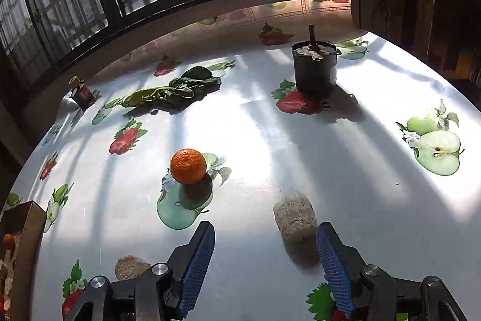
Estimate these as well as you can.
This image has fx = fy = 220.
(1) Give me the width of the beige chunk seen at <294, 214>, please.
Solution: 0.027 meters
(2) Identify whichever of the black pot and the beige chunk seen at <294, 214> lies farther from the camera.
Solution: the black pot
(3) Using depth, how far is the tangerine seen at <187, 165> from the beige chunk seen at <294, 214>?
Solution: 0.107 meters
